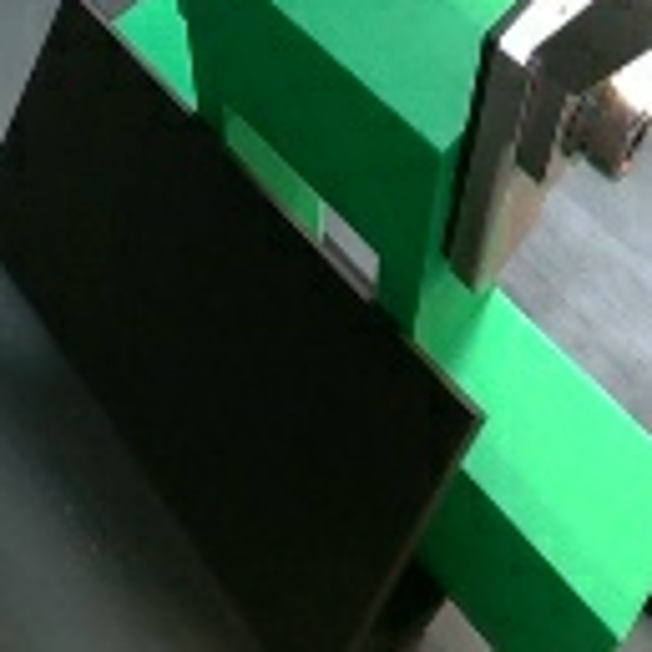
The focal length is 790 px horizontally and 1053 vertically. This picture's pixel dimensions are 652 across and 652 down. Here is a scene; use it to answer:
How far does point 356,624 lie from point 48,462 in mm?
58

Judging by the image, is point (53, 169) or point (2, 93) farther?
point (2, 93)

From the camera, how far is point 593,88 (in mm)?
105

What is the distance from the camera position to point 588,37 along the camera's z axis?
10.0 centimetres

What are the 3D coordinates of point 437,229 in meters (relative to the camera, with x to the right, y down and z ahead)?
(0.018, -0.012, 0.128)

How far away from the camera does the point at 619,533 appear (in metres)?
0.151

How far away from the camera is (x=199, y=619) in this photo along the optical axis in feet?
0.450

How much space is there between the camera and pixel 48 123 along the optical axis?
0.176 metres

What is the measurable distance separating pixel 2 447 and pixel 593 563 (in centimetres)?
10.5

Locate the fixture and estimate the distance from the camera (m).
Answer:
[189, 366], 0.155 m

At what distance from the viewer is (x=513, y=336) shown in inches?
6.68

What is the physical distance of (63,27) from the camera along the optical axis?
0.176 metres

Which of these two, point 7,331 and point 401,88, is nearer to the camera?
point 401,88

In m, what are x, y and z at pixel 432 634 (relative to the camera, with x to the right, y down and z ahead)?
(0.025, 0.055, 0.192)

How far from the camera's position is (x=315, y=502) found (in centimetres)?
14.2

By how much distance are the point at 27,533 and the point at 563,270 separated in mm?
332

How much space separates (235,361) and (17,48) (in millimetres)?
230

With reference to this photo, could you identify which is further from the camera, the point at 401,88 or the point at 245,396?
the point at 245,396
